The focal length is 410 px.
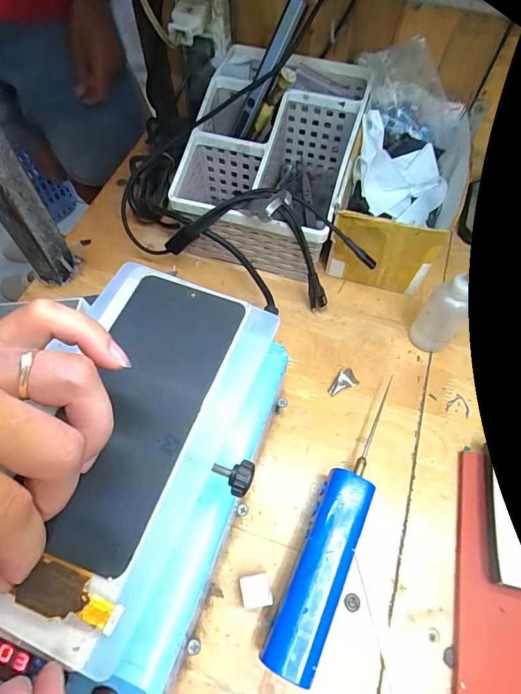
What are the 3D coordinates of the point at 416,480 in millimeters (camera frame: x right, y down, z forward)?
(124, 106, 323)

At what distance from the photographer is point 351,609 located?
11.15 inches

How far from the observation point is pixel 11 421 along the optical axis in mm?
144

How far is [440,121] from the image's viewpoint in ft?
1.27

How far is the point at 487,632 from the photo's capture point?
271 millimetres

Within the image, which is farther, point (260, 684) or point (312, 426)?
point (312, 426)

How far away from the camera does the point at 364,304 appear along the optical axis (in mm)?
399

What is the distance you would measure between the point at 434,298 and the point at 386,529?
18.5 centimetres

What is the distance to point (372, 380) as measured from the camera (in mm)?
362

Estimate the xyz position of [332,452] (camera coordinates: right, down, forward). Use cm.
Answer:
(5.9, 8.7, 33.4)

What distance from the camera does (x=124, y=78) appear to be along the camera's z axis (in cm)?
64.1

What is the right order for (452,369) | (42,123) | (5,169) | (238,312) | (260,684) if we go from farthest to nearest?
(42,123), (452,369), (5,169), (260,684), (238,312)

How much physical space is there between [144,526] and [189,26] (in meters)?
0.40

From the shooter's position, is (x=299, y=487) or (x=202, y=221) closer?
(x=299, y=487)

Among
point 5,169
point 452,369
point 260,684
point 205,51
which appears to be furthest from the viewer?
point 205,51

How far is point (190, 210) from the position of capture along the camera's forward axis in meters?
0.36

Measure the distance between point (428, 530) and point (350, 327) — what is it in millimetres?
181

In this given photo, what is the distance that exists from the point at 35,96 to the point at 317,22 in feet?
1.55

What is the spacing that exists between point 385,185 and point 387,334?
13.8 centimetres

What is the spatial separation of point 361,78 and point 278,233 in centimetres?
17.8

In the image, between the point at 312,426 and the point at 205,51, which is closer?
the point at 312,426

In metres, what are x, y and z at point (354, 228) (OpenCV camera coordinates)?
(0.080, -0.100, 0.344)

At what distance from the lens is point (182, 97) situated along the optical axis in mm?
414
